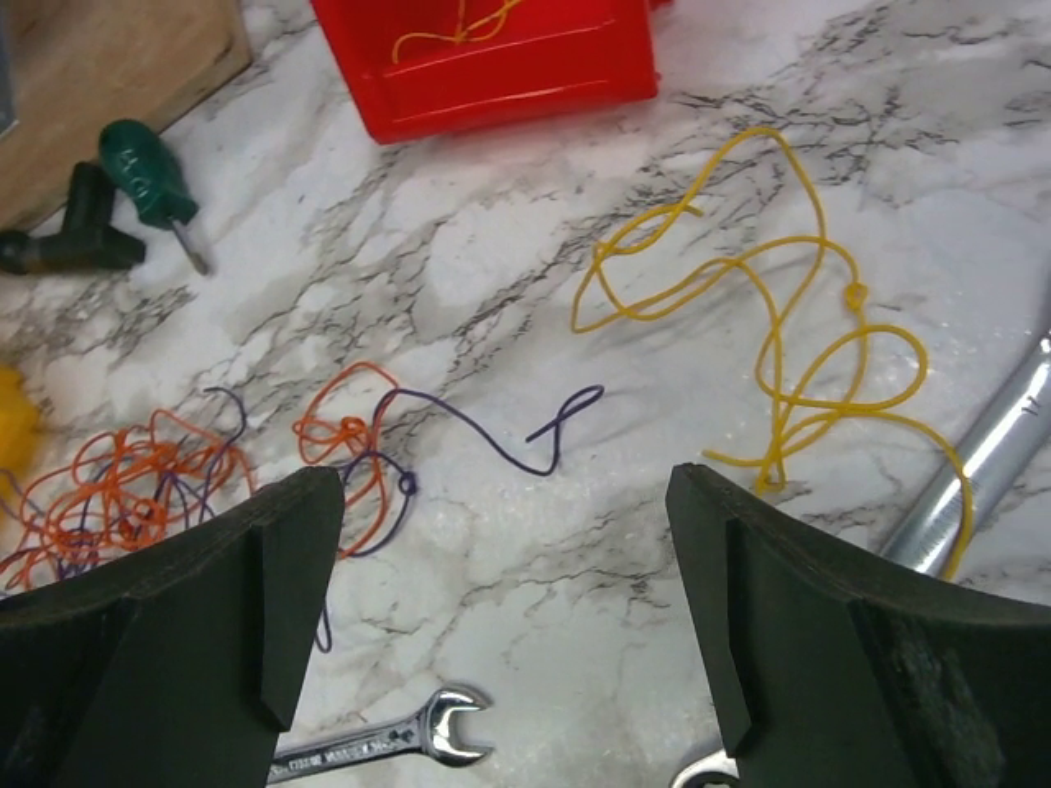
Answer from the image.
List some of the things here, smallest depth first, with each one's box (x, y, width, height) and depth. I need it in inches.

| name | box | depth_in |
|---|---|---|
| silver metal tube | [880, 332, 171, 243] | 7.4 |
| yellow string | [571, 128, 403, 452] | 8.5 |
| red plastic bin | [312, 0, 358, 143] | 8.9 |
| purple string | [373, 384, 231, 94] | 9.7 |
| silver wrench | [268, 685, 223, 100] | 9.8 |
| purple string | [342, 450, 77, 108] | 10.7 |
| yellow string | [392, 0, 130, 64] | 11.0 |
| orange string | [292, 361, 107, 199] | 11.5 |
| green screwdriver | [99, 120, 111, 156] | 12.9 |
| orange string | [0, 409, 255, 182] | 13.1 |
| dark green plastic tool | [0, 163, 146, 113] | 13.4 |
| yellow object | [0, 368, 39, 136] | 13.7 |

